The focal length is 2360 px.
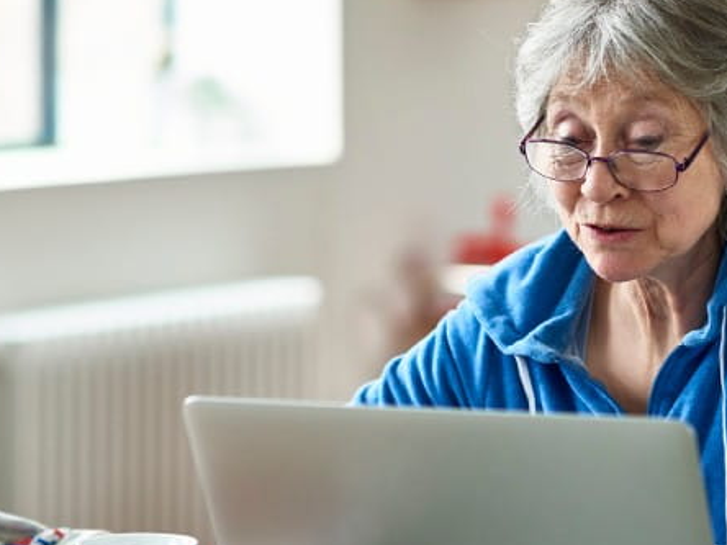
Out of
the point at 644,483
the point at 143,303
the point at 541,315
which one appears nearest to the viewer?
the point at 644,483

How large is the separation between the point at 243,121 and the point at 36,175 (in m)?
0.67

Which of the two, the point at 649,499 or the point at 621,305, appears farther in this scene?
the point at 621,305

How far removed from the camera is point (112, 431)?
14.6 feet

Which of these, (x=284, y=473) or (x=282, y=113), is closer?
(x=284, y=473)

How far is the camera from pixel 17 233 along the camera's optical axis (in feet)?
14.4

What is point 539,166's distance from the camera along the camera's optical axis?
7.02ft

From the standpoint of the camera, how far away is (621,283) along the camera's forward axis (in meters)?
2.25

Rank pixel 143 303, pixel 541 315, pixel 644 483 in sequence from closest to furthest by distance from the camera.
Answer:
pixel 644 483, pixel 541 315, pixel 143 303

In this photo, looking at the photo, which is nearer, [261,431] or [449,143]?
[261,431]

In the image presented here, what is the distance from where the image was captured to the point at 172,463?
181 inches

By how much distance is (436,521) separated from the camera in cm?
159

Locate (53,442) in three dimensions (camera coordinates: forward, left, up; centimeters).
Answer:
(431, 57, -31)

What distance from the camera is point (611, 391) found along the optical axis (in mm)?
2226

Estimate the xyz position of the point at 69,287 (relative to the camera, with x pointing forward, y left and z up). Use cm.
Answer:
(451, 56, -3)

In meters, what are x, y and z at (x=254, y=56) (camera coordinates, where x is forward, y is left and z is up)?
(5.10, 0.24, 0.47)

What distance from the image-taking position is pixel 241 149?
5.09m

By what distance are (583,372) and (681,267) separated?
0.13 metres

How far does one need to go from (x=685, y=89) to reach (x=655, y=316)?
0.82ft

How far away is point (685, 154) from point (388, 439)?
61 cm

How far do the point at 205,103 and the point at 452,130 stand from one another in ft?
2.11

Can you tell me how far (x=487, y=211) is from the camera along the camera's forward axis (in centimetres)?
550

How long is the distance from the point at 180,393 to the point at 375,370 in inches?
29.1
